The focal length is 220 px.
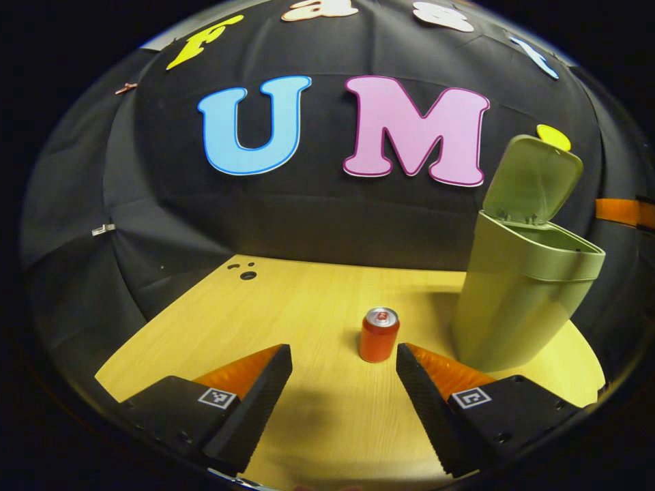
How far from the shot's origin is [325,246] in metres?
0.652

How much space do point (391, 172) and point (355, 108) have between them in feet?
0.672

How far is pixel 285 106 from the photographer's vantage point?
44.3 centimetres

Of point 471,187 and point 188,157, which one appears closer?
point 471,187

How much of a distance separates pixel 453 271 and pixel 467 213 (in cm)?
21.5

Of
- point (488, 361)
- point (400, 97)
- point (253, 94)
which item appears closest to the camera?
point (488, 361)

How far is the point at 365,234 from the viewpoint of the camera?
1.978 feet

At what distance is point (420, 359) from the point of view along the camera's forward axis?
0.372 ft

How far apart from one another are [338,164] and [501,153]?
0.419 metres

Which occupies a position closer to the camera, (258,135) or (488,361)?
(488,361)

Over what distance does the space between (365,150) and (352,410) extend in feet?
1.938

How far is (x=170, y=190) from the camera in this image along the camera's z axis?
60.7cm

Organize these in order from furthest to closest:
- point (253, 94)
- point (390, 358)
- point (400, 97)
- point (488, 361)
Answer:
point (253, 94), point (400, 97), point (390, 358), point (488, 361)

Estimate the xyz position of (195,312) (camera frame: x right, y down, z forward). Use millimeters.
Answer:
(-336, 187, 455)

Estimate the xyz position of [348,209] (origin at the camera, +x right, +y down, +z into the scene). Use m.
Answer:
(0.054, -0.110, 0.569)

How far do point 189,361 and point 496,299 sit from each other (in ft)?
1.765

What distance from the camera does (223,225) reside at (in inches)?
26.34

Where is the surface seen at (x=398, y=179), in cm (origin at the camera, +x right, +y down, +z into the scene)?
(17.1, -18.7, 49.3)

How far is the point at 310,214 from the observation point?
23.60 inches

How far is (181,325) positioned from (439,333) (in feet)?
1.927

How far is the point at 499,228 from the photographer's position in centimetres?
22.5

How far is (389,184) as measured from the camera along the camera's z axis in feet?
1.664

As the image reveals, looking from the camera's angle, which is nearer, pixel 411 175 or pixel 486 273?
pixel 486 273
